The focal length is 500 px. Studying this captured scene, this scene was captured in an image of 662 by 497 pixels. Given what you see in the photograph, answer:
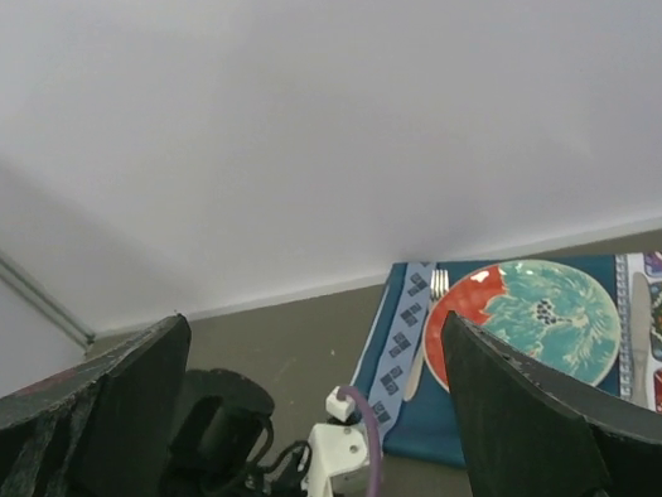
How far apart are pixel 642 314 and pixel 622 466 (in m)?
0.57

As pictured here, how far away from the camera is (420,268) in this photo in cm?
74.3

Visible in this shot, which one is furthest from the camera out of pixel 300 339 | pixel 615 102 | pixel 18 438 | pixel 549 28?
pixel 300 339

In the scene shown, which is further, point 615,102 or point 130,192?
point 130,192

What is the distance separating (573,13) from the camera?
51.3cm

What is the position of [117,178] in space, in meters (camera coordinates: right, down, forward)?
(-0.326, -0.107, 0.754)

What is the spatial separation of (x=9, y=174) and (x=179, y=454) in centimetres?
66.0

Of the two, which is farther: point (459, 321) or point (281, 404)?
point (281, 404)

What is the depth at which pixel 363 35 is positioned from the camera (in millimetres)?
561

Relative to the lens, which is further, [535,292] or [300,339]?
[300,339]

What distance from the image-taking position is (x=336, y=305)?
77.4 cm

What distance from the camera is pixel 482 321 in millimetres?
620

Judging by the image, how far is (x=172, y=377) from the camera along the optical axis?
0.444 feet

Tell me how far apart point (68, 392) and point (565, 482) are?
85 mm

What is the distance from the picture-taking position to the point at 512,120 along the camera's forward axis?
59.9cm

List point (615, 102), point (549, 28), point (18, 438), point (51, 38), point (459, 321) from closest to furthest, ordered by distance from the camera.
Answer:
point (18, 438)
point (459, 321)
point (549, 28)
point (615, 102)
point (51, 38)

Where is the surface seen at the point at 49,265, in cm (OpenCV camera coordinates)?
(-53.1, 3.2, 92.3)

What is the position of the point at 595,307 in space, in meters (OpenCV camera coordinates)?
(0.299, 0.066, 0.554)

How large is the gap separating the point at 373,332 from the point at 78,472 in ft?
2.06

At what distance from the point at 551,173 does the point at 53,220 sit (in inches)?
30.99

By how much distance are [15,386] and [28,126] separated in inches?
19.71

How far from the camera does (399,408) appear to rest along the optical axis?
589 mm

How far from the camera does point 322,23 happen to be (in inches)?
22.00
